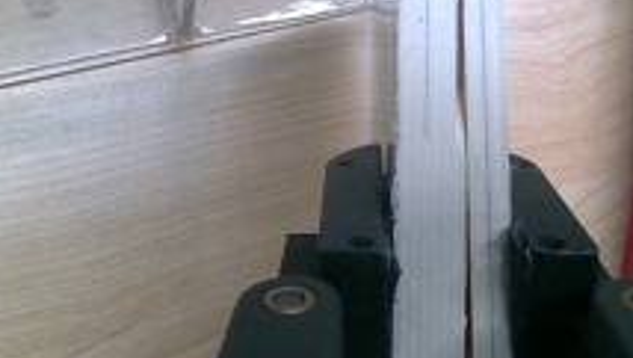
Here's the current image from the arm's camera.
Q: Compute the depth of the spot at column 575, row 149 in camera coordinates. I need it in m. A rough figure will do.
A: Around 0.25m.
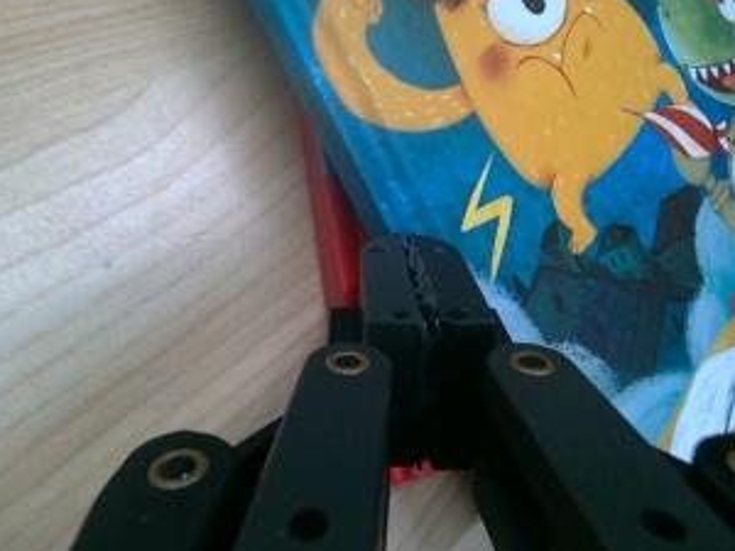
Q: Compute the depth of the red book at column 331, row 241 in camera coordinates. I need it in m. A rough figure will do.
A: Around 0.12m.
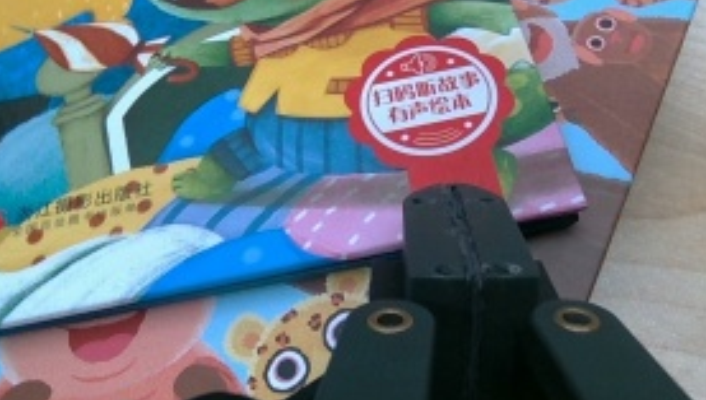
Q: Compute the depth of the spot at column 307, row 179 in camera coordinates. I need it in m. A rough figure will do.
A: Around 0.12m.
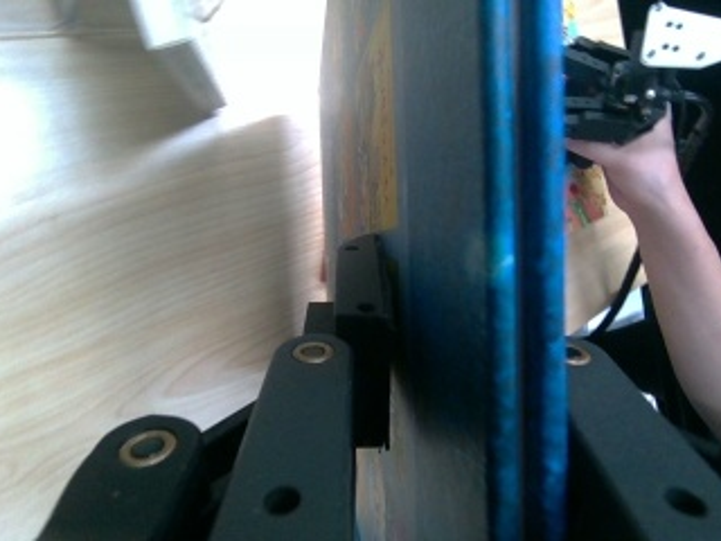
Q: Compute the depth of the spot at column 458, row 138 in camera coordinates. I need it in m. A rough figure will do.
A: Around 0.06m.
